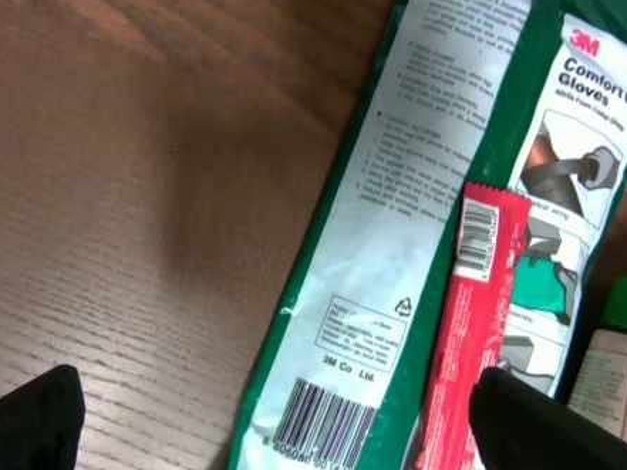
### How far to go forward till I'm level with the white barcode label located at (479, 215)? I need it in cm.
10.7 cm

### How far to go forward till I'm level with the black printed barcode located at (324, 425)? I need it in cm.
6.5 cm

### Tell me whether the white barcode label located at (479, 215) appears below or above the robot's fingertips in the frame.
above

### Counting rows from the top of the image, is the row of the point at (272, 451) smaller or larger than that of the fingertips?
larger

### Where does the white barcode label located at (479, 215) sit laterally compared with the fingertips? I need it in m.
0.087 m to the right

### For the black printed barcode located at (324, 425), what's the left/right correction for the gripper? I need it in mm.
22 mm to the right

